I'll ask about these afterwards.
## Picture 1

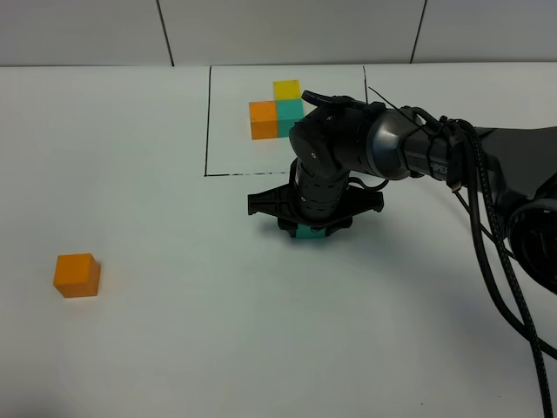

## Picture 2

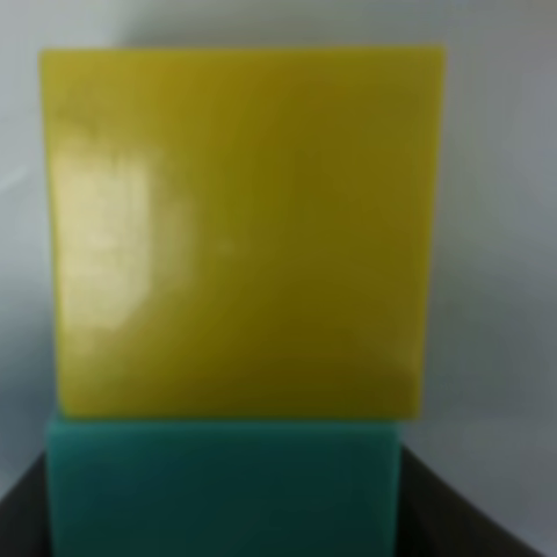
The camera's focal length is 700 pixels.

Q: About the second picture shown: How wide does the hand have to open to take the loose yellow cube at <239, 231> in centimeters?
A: 4.6 centimetres.
